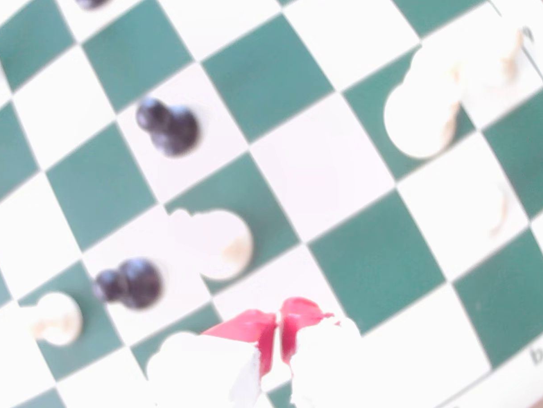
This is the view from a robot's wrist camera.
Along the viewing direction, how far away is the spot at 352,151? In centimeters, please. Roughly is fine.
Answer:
19 centimeters.
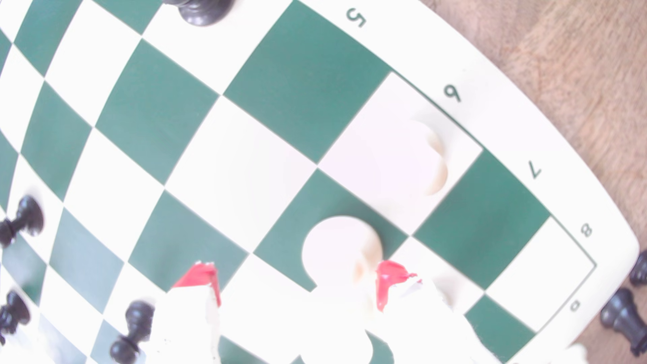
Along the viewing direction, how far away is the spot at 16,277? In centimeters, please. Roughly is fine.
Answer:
14 centimeters.
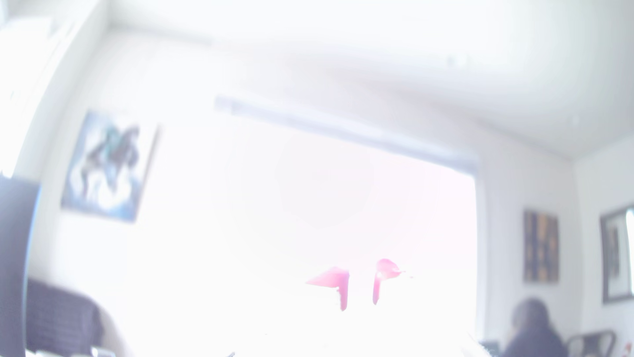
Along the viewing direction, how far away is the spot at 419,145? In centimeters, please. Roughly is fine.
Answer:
123 centimeters.
